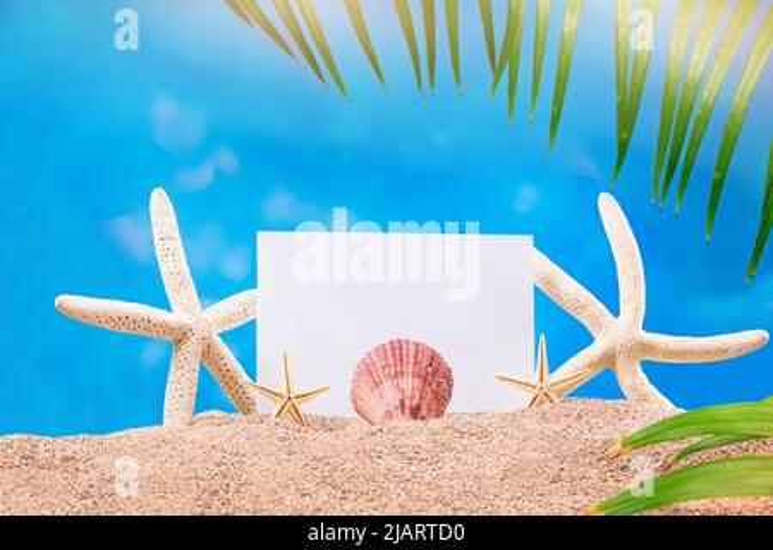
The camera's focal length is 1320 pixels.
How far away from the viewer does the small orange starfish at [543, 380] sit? I'd say 0.662 m.
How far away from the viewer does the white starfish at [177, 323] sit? I'd say 0.655 m.
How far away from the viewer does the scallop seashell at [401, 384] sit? I'd say 0.705 m.
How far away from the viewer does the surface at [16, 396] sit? I'd say 0.572 m.
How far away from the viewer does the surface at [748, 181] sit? I'd say 0.585 m.
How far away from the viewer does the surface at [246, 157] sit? I'd say 0.579 m.
